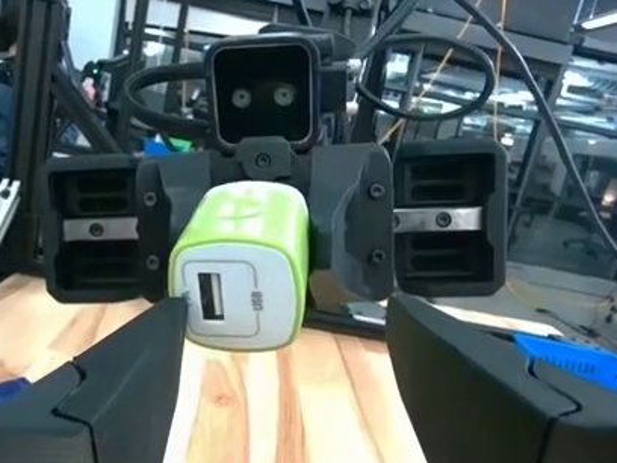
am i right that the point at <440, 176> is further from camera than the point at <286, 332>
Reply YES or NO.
YES
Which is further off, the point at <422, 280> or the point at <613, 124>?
The point at <613, 124>
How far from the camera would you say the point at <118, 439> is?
2.5 inches
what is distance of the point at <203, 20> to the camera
165.9 inches
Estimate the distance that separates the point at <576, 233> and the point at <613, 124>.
43.3 inches
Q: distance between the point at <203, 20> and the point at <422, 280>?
177.9 inches
